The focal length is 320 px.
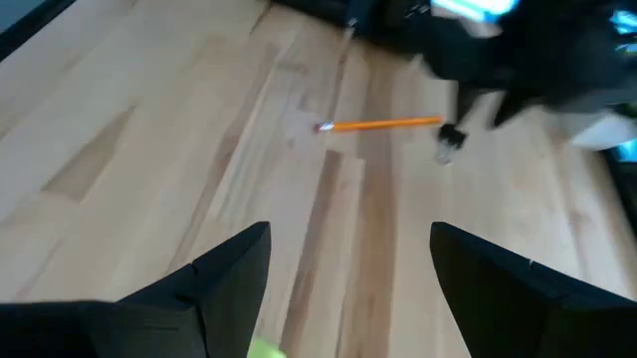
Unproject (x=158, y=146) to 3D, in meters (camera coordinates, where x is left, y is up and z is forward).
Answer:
(0.155, 0.031, 0.300)

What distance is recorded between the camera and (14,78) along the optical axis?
0.295m

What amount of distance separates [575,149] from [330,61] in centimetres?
38.6

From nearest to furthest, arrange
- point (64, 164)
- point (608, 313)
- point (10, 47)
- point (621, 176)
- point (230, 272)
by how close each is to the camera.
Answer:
point (608, 313)
point (230, 272)
point (64, 164)
point (10, 47)
point (621, 176)

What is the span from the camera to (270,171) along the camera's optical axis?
0.318 m

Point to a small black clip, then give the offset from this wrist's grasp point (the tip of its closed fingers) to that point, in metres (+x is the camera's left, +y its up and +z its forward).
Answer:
[447,139], offset (-0.143, 0.069, 0.297)

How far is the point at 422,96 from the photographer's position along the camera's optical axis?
0.444 meters

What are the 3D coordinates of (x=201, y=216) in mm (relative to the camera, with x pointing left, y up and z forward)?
(106, -31, 277)

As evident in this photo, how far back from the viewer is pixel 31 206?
0.802ft

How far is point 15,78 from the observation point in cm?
29.5

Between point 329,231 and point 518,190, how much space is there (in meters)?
0.258

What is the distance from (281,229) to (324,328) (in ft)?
0.297

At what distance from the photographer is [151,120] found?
0.311 m

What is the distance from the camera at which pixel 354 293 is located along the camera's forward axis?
10.99 inches

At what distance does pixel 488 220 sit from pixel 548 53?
18.3cm

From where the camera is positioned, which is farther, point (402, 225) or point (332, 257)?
point (402, 225)

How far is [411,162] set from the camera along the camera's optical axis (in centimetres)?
37.7

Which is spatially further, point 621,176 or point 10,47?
point 621,176
